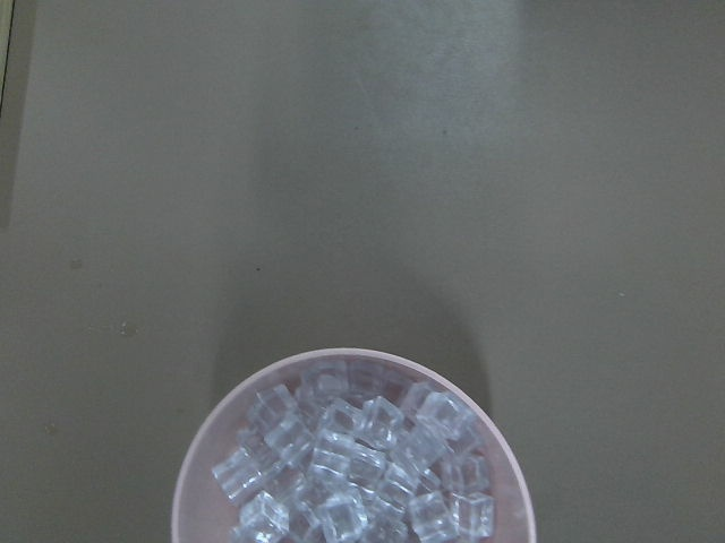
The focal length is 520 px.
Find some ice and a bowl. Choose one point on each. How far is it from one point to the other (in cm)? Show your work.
Ice: pixel (471, 511), depth ~ 32.1 cm
Bowl: pixel (202, 514), depth ~ 31.3 cm
Gap across the image ~ 16.3 cm
Depth gap = 32.1 - 31.3 = 0.8 cm
Straight-line distance = sqrt(gap across the image**2 + depth gap**2) = sqrt(16.3**2 + 0.8**2) = 16.3 cm
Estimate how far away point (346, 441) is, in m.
0.323
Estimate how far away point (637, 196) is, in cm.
37.2
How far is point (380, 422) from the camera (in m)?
0.323
